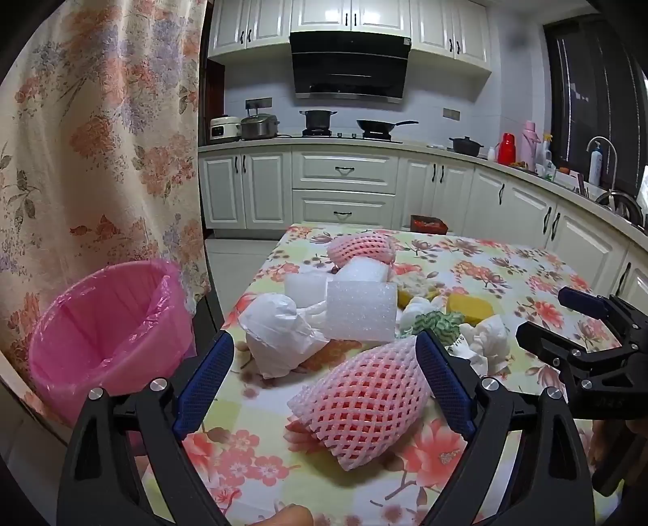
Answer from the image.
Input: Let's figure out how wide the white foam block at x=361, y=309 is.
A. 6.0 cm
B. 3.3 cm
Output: A
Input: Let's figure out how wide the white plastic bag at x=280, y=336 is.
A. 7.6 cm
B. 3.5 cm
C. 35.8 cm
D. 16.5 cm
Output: A
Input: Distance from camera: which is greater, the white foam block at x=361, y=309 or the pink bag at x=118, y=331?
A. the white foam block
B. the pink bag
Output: B
